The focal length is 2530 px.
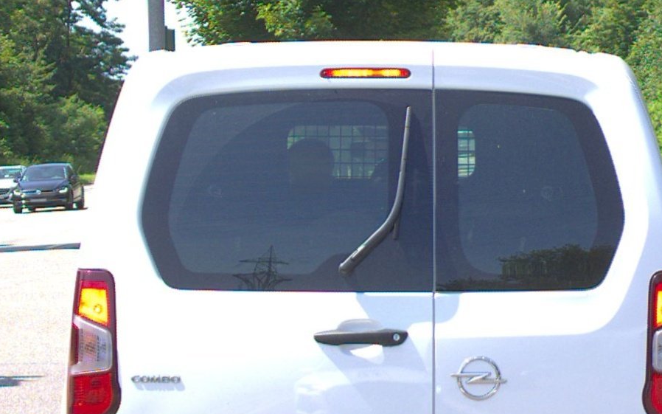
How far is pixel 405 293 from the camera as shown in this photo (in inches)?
258

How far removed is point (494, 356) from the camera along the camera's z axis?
6.59 metres

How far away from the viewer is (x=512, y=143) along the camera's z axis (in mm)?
8073

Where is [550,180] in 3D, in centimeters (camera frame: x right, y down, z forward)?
(57, -7, 661)

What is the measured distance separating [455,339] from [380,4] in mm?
41823

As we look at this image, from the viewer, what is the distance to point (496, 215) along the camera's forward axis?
6.64 m

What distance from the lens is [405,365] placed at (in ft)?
21.6

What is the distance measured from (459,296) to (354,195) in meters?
1.57

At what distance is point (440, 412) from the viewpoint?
6.56 meters

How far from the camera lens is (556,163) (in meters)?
6.75

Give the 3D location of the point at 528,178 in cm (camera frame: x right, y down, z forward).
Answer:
(64, -9, 823)

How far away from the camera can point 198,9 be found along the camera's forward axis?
49839mm

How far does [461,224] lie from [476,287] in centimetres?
17

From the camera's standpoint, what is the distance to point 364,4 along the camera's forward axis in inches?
1910

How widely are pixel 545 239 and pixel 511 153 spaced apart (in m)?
0.32

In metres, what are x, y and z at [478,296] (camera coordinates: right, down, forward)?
(0.38, 0.23, 6.62)

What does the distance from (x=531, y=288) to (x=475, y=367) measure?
0.88 feet
